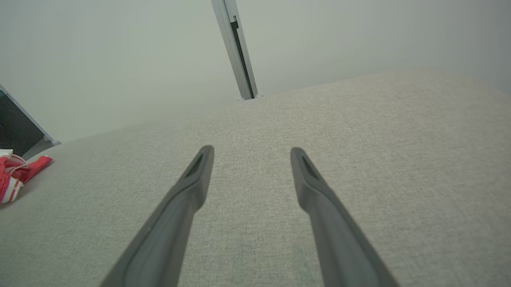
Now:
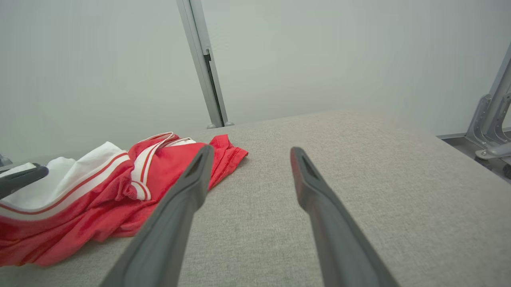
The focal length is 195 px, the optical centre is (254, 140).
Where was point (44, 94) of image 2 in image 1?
[81, 77]
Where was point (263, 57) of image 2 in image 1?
[296, 18]
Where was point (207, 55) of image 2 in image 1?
[234, 22]
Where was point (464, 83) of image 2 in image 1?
out of view
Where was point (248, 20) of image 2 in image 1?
out of view
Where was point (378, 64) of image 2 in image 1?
[432, 17]
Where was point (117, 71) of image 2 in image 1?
[146, 48]
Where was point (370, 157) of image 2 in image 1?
[437, 120]
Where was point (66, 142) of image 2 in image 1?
[106, 122]
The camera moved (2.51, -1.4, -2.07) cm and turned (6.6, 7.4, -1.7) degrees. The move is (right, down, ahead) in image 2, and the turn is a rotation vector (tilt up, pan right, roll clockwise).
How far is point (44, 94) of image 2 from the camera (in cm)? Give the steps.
Same point in image 1: (81, 77)
Lens distortion: too large to triangulate
Depth ≈ 67.4 cm
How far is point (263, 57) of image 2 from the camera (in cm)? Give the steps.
Same point in image 1: (296, 18)
Lens distortion: small
Corrected for the turn = (296, 18) rotated by (-6.6, -7.4, 1.7) degrees = (271, 50)
Parallax in x = 271 - 263 = 8 px, too small to triangulate
Depth ≈ 62.6 cm
